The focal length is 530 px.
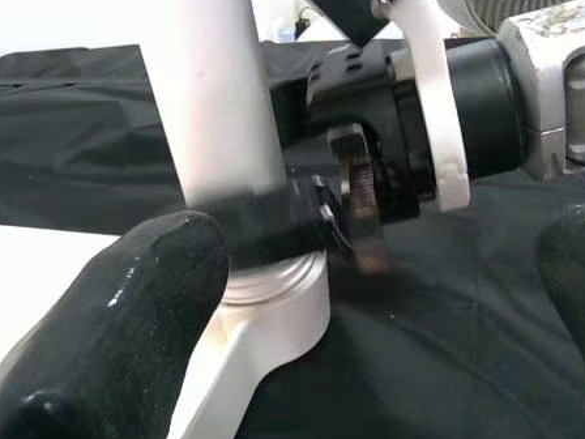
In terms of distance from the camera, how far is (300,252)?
7.41 inches

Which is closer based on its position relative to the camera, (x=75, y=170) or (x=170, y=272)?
(x=170, y=272)

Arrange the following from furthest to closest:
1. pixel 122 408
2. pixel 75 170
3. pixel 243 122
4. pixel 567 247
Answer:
pixel 75 170
pixel 243 122
pixel 567 247
pixel 122 408

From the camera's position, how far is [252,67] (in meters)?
0.170

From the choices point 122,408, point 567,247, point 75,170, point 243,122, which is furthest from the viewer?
point 75,170

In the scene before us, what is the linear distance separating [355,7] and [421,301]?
122 millimetres

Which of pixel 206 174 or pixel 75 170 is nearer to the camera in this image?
pixel 206 174

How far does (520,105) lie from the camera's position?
16.4 centimetres

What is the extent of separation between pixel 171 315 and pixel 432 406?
0.132 meters

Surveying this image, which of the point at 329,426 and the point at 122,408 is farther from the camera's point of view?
the point at 329,426

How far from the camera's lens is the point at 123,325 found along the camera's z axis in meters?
0.067

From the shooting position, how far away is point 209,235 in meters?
0.094

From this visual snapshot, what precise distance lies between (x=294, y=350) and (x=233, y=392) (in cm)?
3.1

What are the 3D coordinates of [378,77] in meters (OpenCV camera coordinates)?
(0.028, -0.046, 0.170)

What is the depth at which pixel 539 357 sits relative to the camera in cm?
18.6

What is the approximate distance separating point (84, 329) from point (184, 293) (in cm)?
2.0

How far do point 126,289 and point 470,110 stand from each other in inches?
5.09

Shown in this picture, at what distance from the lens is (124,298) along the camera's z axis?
0.070 meters

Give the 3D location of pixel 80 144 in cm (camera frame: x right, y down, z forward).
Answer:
(-14.2, -5.0, 36.7)

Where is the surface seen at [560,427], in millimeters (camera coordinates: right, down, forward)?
(85, 66, 164)

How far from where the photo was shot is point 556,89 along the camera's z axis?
0.153 metres

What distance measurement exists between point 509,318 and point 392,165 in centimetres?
8.2

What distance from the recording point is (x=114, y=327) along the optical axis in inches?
2.61
